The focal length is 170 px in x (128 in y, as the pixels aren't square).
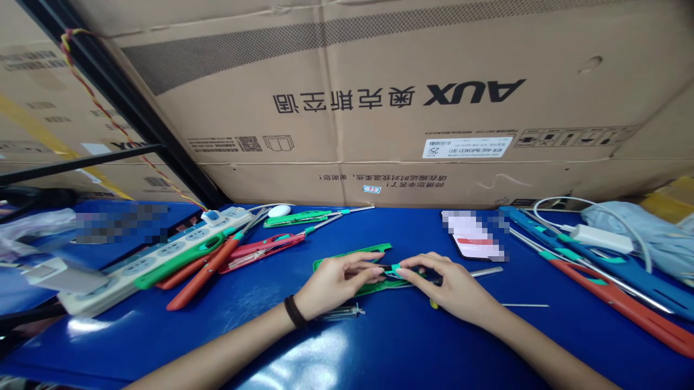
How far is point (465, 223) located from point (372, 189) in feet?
0.79

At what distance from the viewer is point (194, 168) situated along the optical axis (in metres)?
0.44

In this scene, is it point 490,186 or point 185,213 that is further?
point 185,213

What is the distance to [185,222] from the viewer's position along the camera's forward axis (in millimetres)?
500

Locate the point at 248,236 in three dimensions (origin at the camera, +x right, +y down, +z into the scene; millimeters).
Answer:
(-236, 123, 393)

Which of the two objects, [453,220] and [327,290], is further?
[453,220]

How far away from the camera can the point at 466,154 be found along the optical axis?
33.6 centimetres

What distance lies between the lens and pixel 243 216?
420 millimetres

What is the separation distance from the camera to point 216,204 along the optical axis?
51.1cm

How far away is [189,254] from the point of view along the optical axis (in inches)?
12.61

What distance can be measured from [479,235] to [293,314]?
1.284ft

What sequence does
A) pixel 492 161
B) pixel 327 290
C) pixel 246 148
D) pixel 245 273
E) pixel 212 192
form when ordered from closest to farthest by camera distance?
pixel 327 290 → pixel 245 273 → pixel 492 161 → pixel 246 148 → pixel 212 192

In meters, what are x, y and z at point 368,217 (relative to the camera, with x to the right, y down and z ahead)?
(0.040, 0.076, 0.444)

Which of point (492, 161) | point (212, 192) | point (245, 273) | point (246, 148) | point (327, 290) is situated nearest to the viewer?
point (327, 290)

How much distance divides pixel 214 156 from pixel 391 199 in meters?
0.45

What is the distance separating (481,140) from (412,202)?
22.3 cm

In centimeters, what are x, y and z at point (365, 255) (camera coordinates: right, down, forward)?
(2.0, 12.1, 26.2)

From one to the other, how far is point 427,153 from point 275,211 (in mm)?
396

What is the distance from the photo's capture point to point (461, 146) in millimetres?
325

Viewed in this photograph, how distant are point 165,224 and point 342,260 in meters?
0.54

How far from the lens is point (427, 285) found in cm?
21.9

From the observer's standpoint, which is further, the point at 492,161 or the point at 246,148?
the point at 246,148

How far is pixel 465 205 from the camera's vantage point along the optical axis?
0.45 meters
